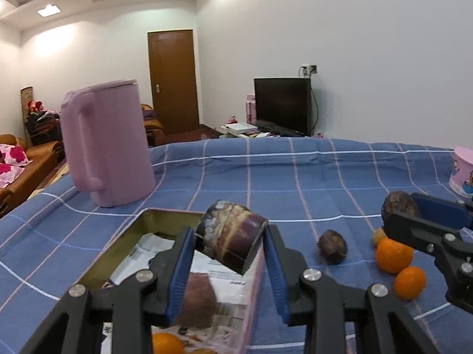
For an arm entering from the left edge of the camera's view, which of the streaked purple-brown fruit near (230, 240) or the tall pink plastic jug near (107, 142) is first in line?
the tall pink plastic jug
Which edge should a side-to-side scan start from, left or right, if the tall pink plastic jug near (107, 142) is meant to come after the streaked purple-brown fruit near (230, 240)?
right
